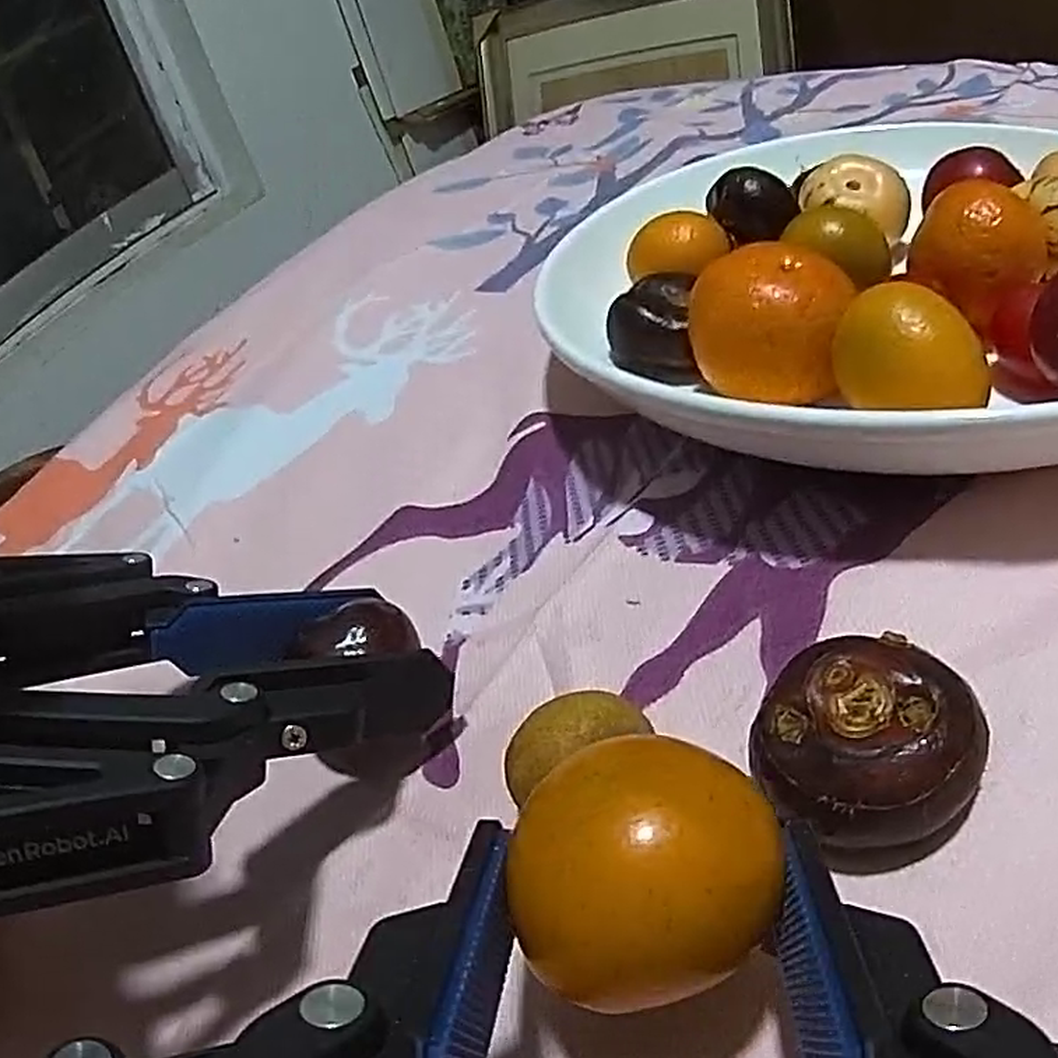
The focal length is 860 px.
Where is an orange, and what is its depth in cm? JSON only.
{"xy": [645, 851], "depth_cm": 10.2}
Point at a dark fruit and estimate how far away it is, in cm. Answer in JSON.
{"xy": [870, 738], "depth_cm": 13.8}
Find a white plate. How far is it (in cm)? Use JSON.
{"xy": [1009, 435], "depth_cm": 16.2}
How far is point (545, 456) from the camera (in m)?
0.256
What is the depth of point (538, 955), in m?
0.105
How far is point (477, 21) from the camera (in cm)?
135.8
